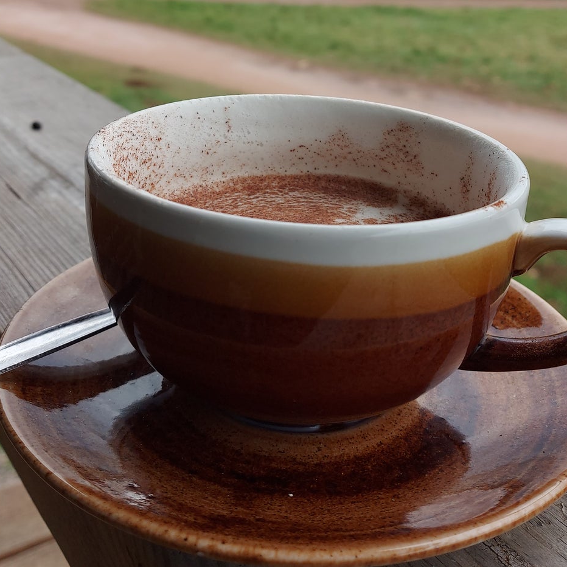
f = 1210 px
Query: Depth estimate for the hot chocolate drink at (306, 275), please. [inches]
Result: Maybe 10.1in.
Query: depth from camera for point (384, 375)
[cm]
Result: 26.7cm, roughly.
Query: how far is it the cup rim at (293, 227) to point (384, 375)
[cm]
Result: approx 4.1cm
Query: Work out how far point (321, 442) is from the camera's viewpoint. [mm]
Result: Approximately 281mm.
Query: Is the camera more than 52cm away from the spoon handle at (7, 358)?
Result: no
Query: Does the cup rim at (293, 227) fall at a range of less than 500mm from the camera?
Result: yes
